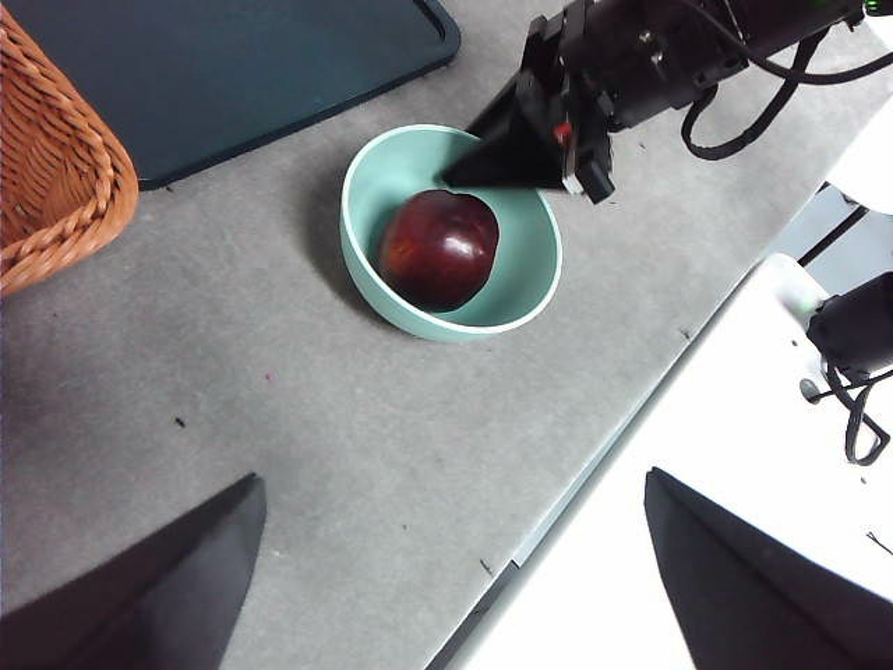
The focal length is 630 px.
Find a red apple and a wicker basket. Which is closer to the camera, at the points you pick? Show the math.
Red apple: at (441, 237), depth ≈ 31.1 cm
Wicker basket: at (70, 189), depth ≈ 25.9 cm
Compare the depths: 25.9 < 31.1
Closer to the camera: wicker basket
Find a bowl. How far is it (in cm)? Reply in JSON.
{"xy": [401, 164], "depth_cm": 34.8}
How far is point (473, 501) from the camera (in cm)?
32.6
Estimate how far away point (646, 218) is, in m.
0.468
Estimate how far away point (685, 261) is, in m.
0.466
